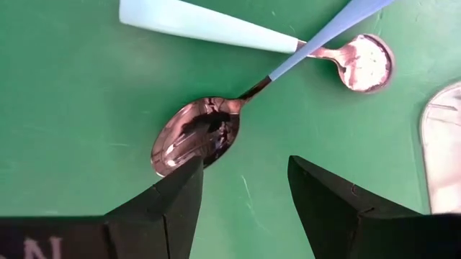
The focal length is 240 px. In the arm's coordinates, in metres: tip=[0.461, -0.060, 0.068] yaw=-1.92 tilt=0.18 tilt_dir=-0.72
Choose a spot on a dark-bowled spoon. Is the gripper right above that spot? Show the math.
Dark-bowled spoon: at (198, 140)
Spot straight below the gripper: (238, 136)
Gap right in the picture ≈ -0.027 m
Gap up in the picture ≈ 0.003 m
Picture right, in the arm's axes = (cos(yaw), sin(yaw)) = (cos(-1.92), sin(-1.92)) = (-0.342, -0.940)
Picture up, in the arm's axes = (-sin(yaw), cos(yaw)) = (0.940, -0.342)
Move = gap right × picture right + gap up × picture up = -0.027 × (-0.342, -0.940) + 0.003 × (0.940, -0.342) = (0.012, 0.024) m
Target = tip + move = (0.461, -0.060) + (0.012, 0.024) = (0.473, -0.036) m
Distance to move = √(0.012² + 0.024²) = 0.027 m
Lined up (within 0.02 m)? 0.027 ≥ 0.02, so no
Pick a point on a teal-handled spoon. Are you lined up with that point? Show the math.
Teal-handled spoon: at (251, 36)
Spot straight below the gripper: (238, 136)
Gap right in the picture ≈ 0.007 m
Gap up in the picture ≈ 0.066 m
Picture right, in the arm's axes = (cos(yaw), sin(yaw)) = (cos(-1.92), sin(-1.92)) = (-0.342, -0.940)
Picture up, in the arm's axes = (-sin(yaw), cos(yaw)) = (0.940, -0.342)
Move = gap right × picture right + gap up × picture up = 0.007 × (-0.342, -0.940) + 0.066 × (0.940, -0.342) = (0.060, -0.029) m
Target = tip + move = (0.461, -0.060) + (0.060, -0.029) = (0.521, -0.089) m
Distance to move = √(0.060² + (-0.029)²) = 0.067 m
Lined up (within 0.02 m)? 0.067 ≥ 0.02, so no
